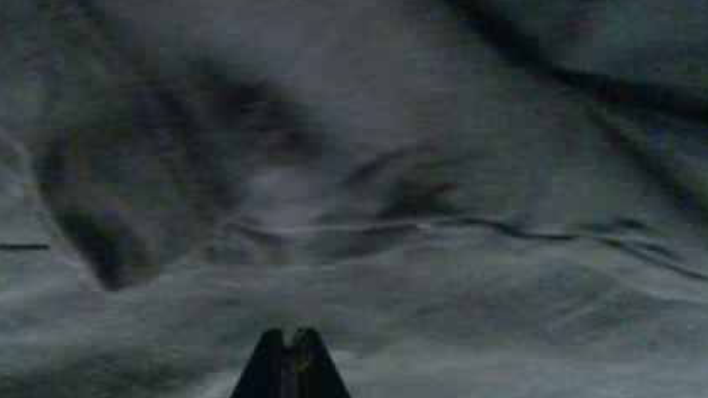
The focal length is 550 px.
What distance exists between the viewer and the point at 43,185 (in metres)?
0.10

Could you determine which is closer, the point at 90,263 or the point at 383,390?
the point at 90,263

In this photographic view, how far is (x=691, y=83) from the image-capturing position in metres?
0.10

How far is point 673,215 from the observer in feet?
0.37

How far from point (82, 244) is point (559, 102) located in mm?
92

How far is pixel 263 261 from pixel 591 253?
0.07 meters

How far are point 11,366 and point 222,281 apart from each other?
2.19 inches

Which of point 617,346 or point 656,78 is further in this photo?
point 617,346

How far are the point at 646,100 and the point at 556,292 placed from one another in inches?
1.70

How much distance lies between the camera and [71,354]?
0.388ft

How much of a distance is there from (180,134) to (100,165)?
0.053ft

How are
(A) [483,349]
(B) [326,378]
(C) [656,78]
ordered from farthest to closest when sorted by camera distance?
(A) [483,349], (C) [656,78], (B) [326,378]

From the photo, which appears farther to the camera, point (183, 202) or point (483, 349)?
point (483, 349)

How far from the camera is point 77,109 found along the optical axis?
0.09m

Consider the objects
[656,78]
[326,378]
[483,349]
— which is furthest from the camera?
[483,349]

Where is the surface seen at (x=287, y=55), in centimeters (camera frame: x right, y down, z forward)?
(-1.1, -2.3, 8.7)

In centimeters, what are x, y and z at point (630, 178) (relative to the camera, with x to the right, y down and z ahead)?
(5.0, -0.4, 10.6)

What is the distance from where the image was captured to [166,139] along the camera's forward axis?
0.09m

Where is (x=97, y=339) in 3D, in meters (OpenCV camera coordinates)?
(-0.056, 0.031, 0.117)

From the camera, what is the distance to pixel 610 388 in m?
0.14

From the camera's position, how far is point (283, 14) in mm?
83

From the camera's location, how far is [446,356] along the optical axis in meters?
0.13
